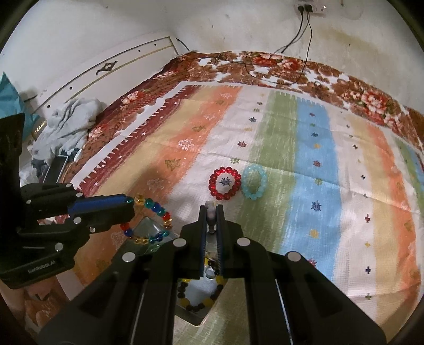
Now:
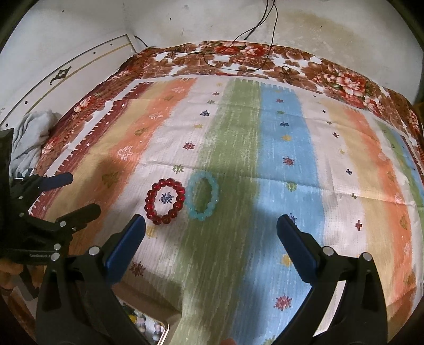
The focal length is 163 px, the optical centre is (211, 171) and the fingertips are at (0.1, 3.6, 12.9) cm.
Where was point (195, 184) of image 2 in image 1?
[248, 173]
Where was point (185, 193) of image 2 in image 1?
[241, 179]
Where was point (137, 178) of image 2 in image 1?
[199, 165]
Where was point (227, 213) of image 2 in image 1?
[272, 196]
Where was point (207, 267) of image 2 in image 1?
[257, 233]
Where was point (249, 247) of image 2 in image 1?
[287, 221]
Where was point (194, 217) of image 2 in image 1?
[248, 197]
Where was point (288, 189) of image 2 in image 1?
[316, 183]
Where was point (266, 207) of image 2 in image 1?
[300, 194]
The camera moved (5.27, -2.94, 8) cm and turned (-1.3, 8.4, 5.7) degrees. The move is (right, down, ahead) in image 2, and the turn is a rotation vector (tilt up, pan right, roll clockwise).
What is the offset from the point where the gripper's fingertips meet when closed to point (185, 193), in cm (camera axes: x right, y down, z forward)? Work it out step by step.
Same point in image 1: (241, 179)
Lens distortion: small
With the camera's turn undone = (241, 179) rotated by (1.3, -8.4, -5.7) degrees = (217, 173)
Parallax in x = 217 - 185 = 32 px
Pixels from centre = 217 - 211 = 6 px
Depth = (focal length * move right - pixels from centre * move ahead) / parallax = (163 * 5.27 - 6 * 8) / 32 = (859.01 - 48) / 32 = 811.01 / 32 = 25.3 cm
Right of the camera = (x - centre x) * depth / focal length = (185 - 211) * 25.3 / 163 = -4.0 cm
Down from the camera = (y - centre y) * depth / focal length = (193 - 171) * 25.3 / 163 = 3.4 cm
Offset = (right, down, depth) - fingertips = (-4.0, 3.4, 25.3) - (0.1, 3.6, 12.9) = (-4.1, -0.2, 12.4) cm
Between the fingers? no
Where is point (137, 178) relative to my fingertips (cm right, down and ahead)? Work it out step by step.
Same point in image 1: (199, 165)
Lens distortion: too large to triangulate
Estimated depth: about 27.1 cm
Right of the camera: about -13.3 cm
Down from the camera: about 1.1 cm
Offset = (right, down, depth) - fingertips = (-13.3, 1.1, 27.1) - (0.1, 3.6, 12.9) = (-13.4, -2.5, 14.2) cm
Between the fingers? no
